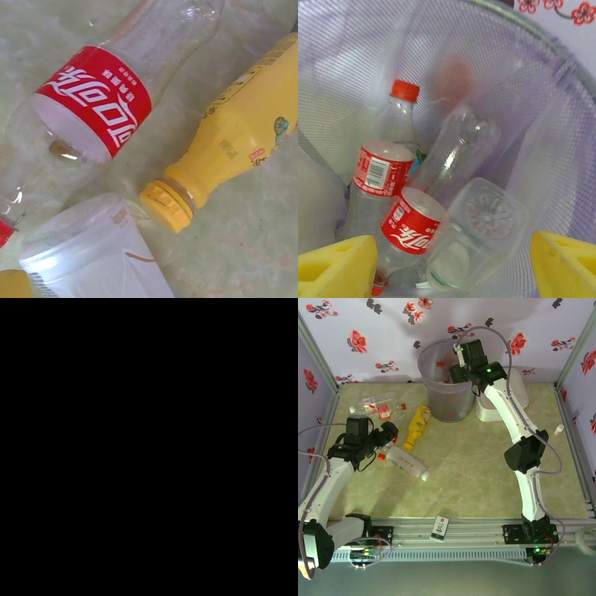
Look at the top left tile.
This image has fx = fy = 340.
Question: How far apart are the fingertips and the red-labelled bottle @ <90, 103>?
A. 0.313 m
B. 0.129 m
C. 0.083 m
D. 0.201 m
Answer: B. 0.129 m

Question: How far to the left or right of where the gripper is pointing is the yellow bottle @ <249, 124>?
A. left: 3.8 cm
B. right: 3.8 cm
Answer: B. right: 3.8 cm

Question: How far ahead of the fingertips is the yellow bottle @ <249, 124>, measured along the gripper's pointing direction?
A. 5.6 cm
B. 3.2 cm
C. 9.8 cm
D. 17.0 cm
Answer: D. 17.0 cm

